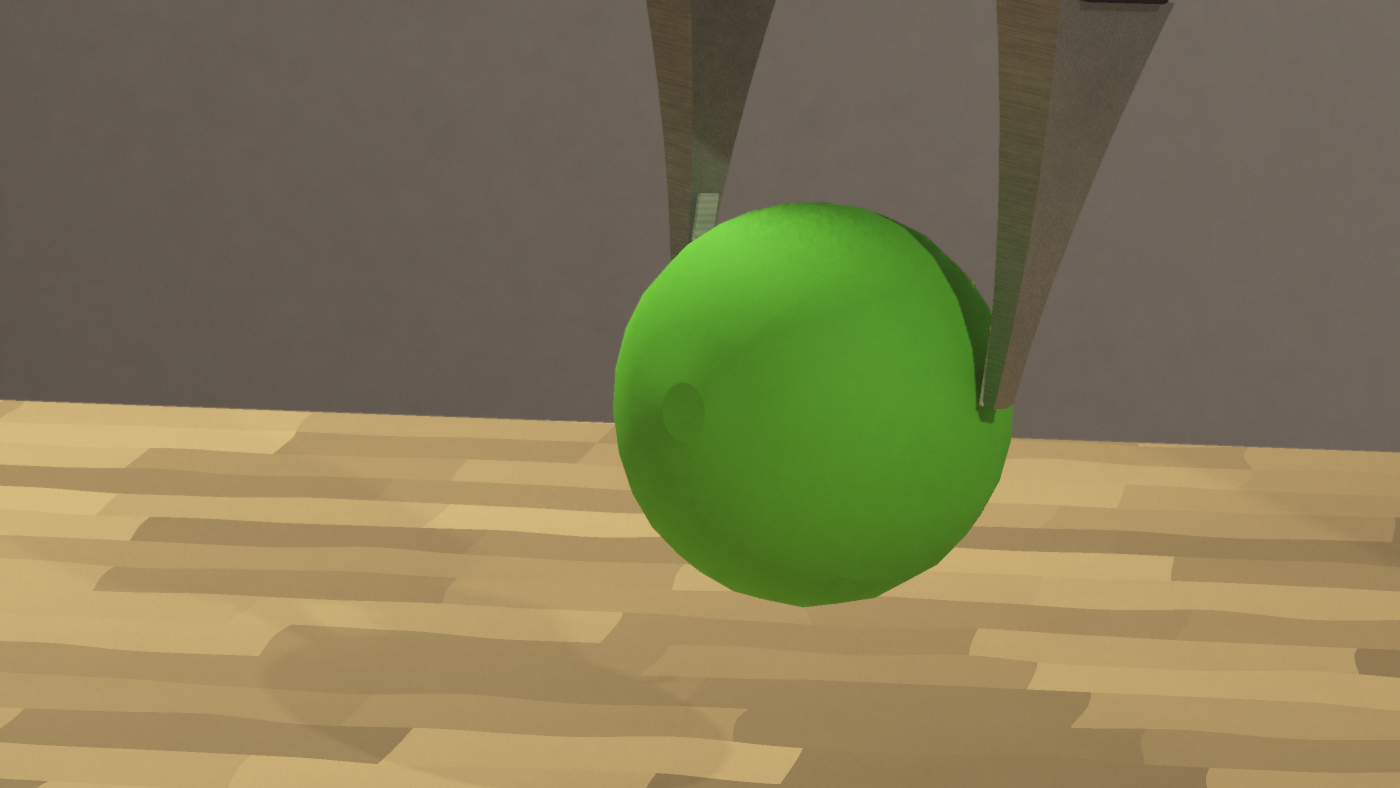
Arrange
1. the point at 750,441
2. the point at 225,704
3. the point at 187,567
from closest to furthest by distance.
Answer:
the point at 750,441 < the point at 225,704 < the point at 187,567

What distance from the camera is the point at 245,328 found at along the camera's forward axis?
12.952ft

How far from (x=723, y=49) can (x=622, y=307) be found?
9.390ft

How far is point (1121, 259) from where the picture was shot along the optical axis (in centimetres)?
359.4

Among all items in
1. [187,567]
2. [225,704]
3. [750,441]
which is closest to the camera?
[750,441]

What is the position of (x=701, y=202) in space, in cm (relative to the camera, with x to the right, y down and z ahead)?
(0.0, -3.7, 93.1)

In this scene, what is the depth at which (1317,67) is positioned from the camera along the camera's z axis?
3.50 meters

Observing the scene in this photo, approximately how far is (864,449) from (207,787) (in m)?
0.18

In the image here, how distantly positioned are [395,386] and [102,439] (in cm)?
258.8

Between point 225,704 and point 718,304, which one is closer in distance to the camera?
point 718,304

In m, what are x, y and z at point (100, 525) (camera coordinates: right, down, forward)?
(-0.152, 0.033, 1.207)

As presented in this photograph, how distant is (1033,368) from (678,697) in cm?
260.9

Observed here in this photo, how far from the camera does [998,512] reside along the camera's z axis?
4.013 ft

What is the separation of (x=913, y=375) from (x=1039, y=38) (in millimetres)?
67

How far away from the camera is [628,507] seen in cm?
122.8

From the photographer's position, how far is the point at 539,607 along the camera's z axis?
1.12 metres

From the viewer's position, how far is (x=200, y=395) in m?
3.98

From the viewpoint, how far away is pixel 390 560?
1171mm

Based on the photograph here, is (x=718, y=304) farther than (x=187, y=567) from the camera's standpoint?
No

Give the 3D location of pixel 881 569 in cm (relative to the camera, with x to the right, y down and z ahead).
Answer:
(3.4, 3.3, 89.0)

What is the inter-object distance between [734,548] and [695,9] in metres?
0.11

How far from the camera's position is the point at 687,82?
924mm

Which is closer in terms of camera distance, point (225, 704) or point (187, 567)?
point (225, 704)
